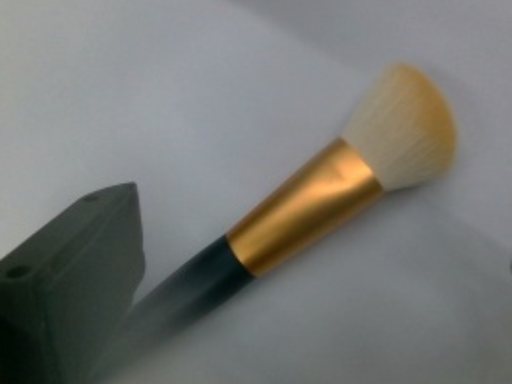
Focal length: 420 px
**Give me the depth of the brush located at x=391, y=153.**
approx. 11.7 cm

**Width across the gold ferrule located at x=327, y=192, please.**
approx. 1.9 cm

**The gold ferrule located at x=327, y=192: how long?**
approx. 4.6 cm

**How far is it from the brush located at x=391, y=153 over to the gold ferrule located at x=327, y=192?**
approx. 2.1 cm

